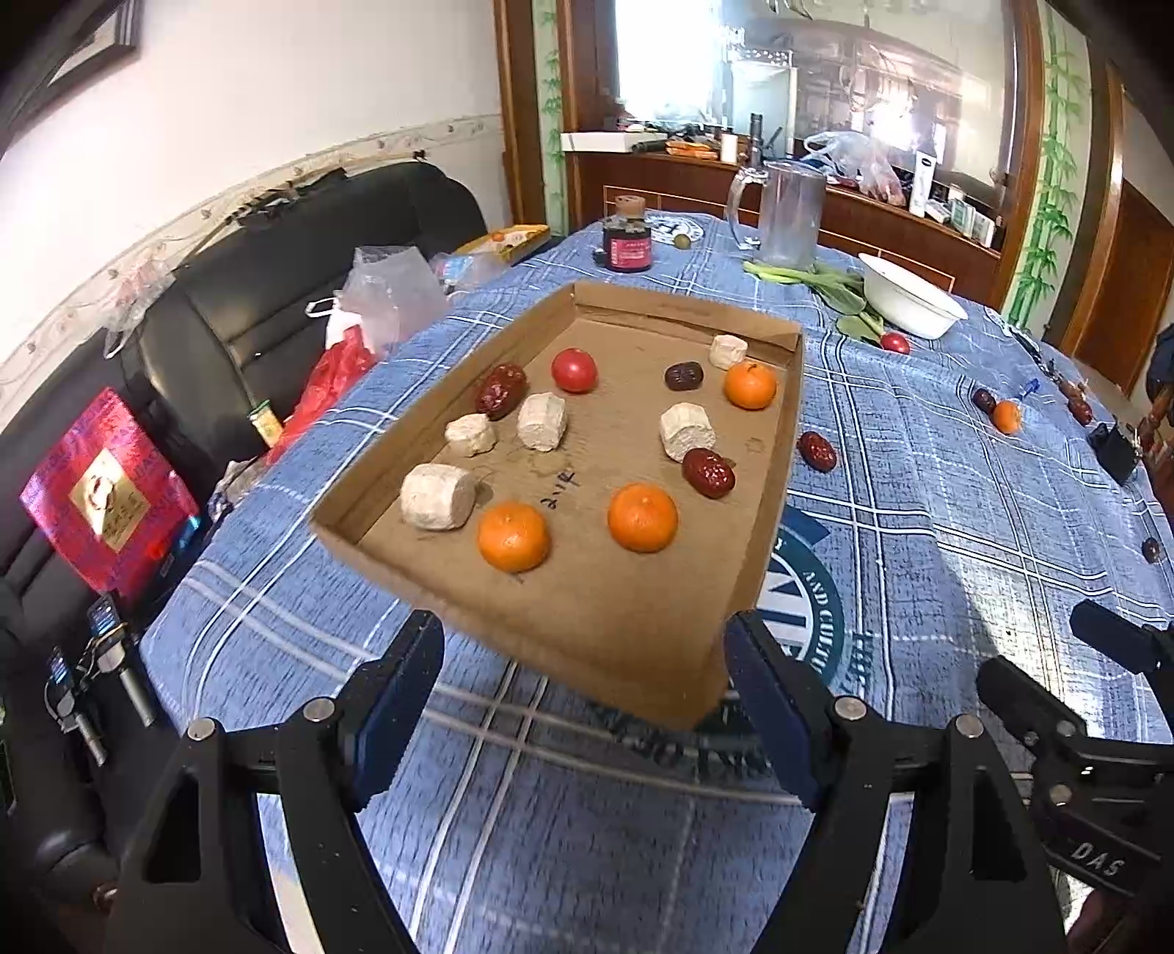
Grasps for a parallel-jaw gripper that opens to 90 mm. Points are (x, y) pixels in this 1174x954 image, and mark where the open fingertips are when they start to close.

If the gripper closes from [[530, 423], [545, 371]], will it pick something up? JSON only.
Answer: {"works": false, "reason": "slips"}

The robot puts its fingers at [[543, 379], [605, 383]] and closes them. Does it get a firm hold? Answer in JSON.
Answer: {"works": true}

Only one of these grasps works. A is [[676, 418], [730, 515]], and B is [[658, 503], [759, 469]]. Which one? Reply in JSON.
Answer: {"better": "A", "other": "blocked"}

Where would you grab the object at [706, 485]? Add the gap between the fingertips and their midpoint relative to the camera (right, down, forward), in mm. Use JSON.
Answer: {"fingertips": [[655, 467], [726, 451]], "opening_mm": 47, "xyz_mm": [61, -20, 253]}

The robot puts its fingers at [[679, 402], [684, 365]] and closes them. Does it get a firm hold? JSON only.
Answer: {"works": true}

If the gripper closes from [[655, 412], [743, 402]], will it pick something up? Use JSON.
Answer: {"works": false, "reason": "misses"}

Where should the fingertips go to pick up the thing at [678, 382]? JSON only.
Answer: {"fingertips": [[639, 387], [721, 376]]}

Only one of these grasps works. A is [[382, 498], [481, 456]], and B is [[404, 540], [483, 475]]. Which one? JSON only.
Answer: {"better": "B", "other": "slips"}

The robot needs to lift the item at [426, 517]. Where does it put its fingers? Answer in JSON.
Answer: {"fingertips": [[390, 528], [497, 485]]}

